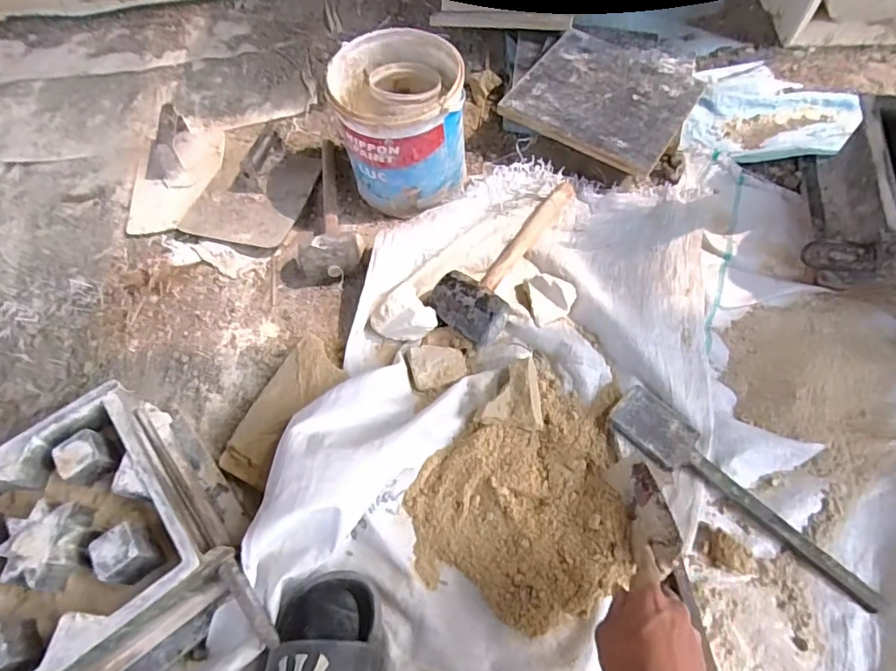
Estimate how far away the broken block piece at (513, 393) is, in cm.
65.9
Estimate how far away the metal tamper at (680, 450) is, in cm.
59.2
